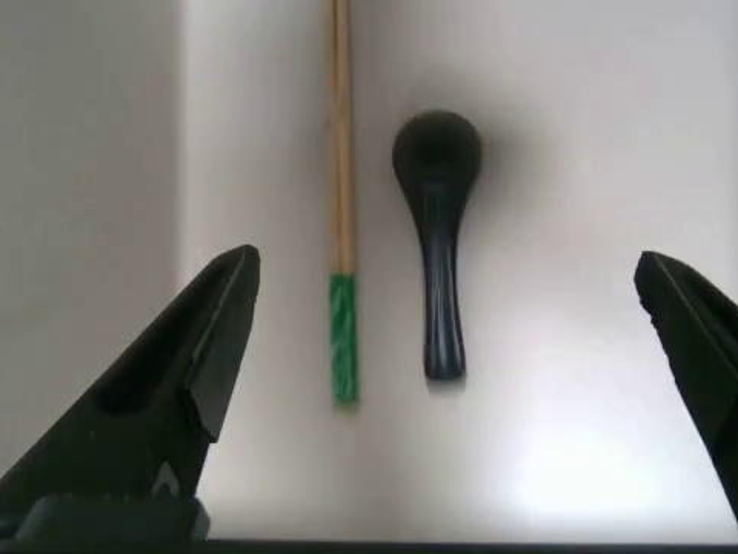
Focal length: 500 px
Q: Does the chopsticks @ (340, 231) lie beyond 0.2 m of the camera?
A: yep
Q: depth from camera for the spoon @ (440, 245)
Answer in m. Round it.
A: 0.26
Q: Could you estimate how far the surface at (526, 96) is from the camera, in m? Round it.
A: 0.26
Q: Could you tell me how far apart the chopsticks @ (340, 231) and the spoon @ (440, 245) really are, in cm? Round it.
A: 6
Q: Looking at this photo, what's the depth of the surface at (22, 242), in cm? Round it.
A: 20
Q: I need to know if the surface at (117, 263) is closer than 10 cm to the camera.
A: nope
